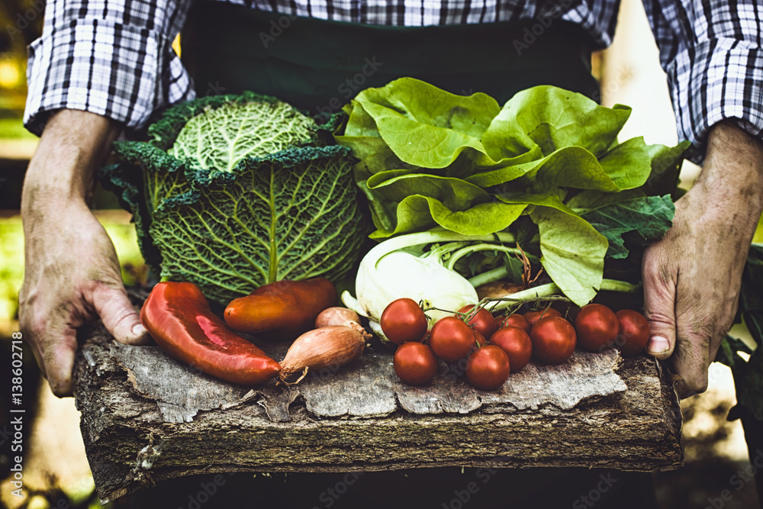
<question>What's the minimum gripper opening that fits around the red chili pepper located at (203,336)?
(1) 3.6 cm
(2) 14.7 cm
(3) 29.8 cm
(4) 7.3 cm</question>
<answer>1</answer>
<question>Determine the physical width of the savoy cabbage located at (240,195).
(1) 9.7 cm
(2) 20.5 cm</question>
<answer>2</answer>
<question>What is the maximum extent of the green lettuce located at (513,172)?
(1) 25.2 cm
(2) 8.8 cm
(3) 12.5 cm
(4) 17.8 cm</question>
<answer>1</answer>
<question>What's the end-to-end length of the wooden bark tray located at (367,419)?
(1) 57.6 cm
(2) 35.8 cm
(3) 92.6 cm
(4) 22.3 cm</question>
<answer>2</answer>
